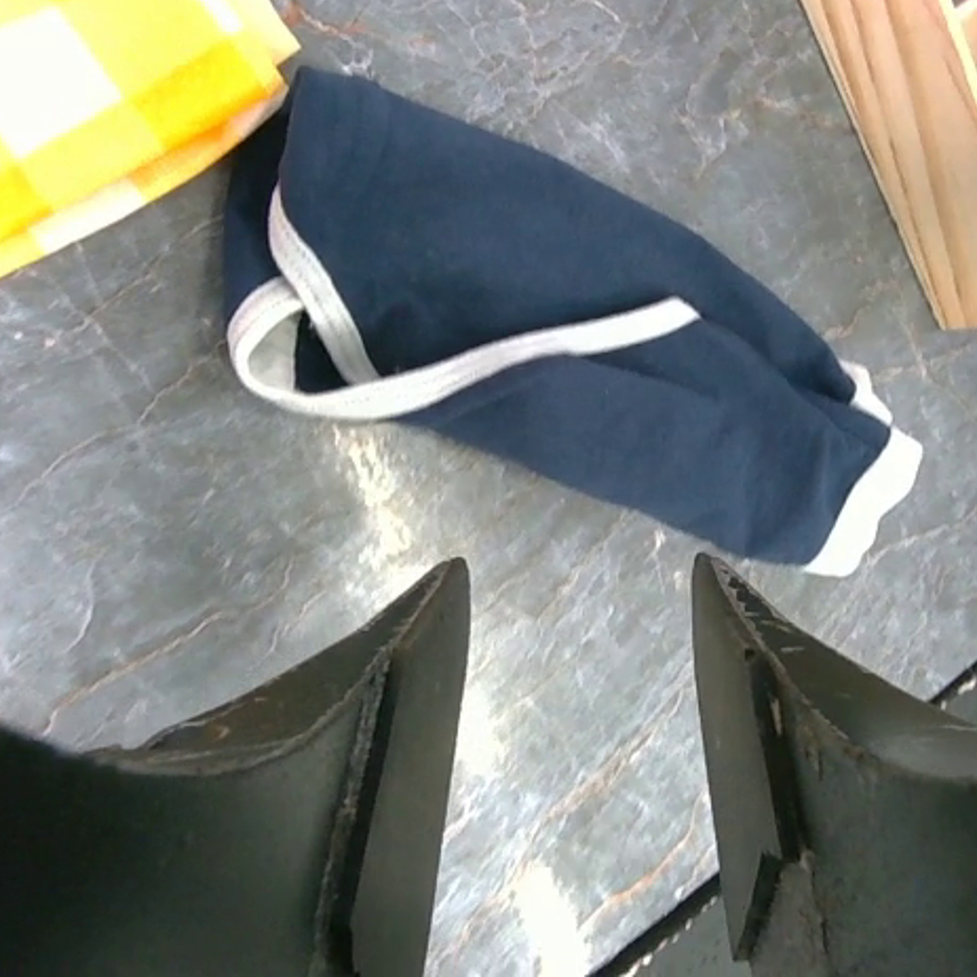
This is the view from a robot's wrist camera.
Q1. What does the cloth located at column 433, row 275 measure across?
a. 86 mm b. 41 mm
A1. a

